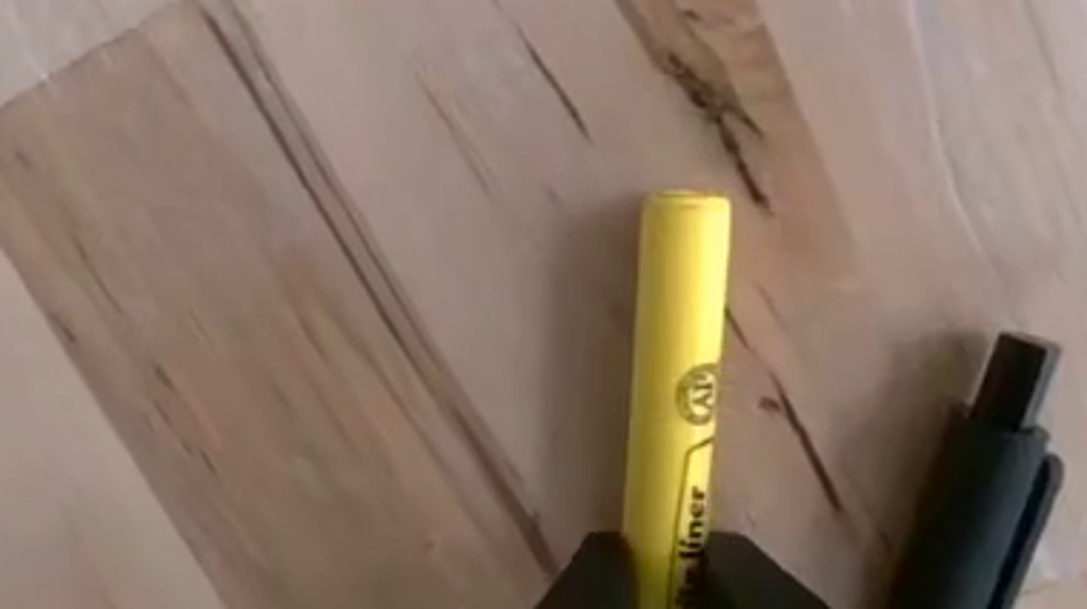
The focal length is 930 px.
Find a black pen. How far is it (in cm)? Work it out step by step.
Pixel: (979, 510)
Endpoints: (926, 489), (1041, 533)
Apparent span = sqrt((1041 - 926)^2 + (533 - 489)^2) = 123 px
Physical span ≈ 1.3 cm
Depth = focal length * physical span / apparent span = 930 * 1.3 / 123 = 9.8 cm
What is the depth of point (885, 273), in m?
0.095
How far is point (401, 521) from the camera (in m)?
0.109
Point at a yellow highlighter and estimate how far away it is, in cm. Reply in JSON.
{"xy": [676, 381], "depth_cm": 9.3}
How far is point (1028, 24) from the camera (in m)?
0.087
